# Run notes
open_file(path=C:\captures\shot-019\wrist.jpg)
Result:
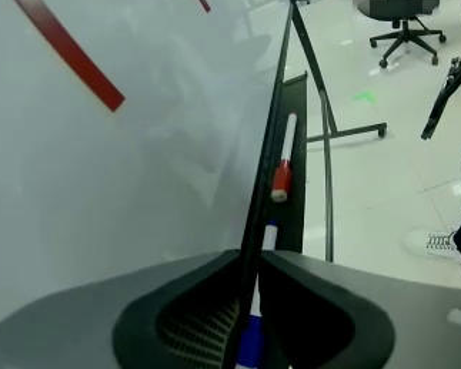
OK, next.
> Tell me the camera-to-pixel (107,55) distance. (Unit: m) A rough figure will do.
0.09
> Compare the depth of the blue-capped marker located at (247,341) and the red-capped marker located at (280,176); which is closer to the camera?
blue-capped marker
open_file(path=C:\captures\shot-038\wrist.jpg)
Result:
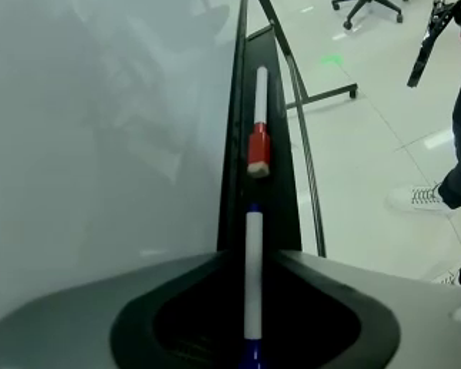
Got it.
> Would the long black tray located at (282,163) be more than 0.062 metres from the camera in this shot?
yes
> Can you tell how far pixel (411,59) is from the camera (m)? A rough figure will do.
0.91
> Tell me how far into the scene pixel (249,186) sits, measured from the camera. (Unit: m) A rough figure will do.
0.14
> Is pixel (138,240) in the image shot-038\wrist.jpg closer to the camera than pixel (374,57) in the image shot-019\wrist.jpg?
yes
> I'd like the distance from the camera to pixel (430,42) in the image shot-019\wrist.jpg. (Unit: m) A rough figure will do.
1.12
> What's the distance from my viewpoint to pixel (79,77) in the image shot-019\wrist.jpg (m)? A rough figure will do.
0.08
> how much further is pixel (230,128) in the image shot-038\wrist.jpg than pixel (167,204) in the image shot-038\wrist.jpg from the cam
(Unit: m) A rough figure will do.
0.07
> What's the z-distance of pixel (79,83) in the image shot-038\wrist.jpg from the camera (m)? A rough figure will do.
0.07
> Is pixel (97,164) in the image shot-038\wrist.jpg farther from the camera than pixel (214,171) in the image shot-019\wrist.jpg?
no
